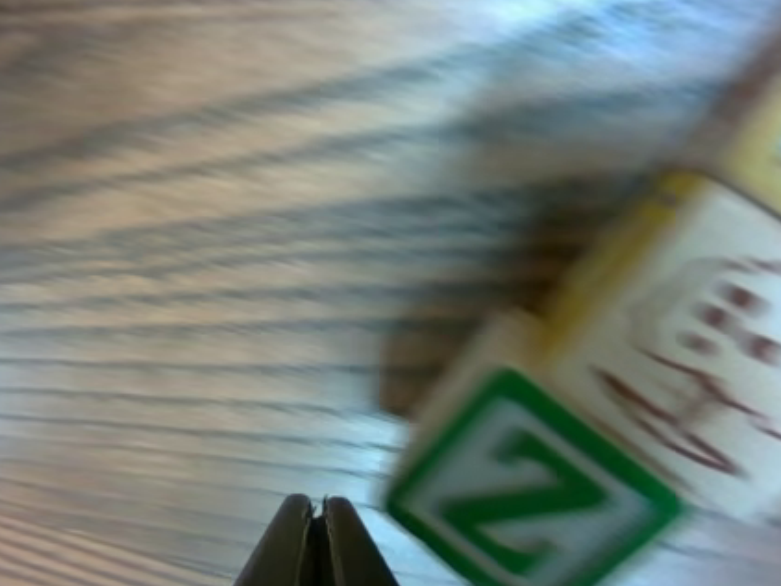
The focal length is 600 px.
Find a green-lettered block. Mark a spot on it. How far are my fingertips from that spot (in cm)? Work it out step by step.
Where the fingertips would meet: pixel (313, 529), depth ≈ 9.5 cm
Green-lettered block: pixel (524, 498), depth ≈ 7.9 cm
Ahead = object depth - fingertip depth = 7.9 - 9.5 = -1.6 cm
Right of the fingertips ≈ 2.8 cm
Down from the fingertips ≈ -1.0 cm
Distance = sqrt(ahead^2 + right^2 + down^2) = sqrt((-1.6)^2 + 2.8^2 + (-1.0)^2) = 3.4 cm
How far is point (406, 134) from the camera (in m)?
0.10
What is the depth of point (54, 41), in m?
0.12
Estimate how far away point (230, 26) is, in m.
0.11
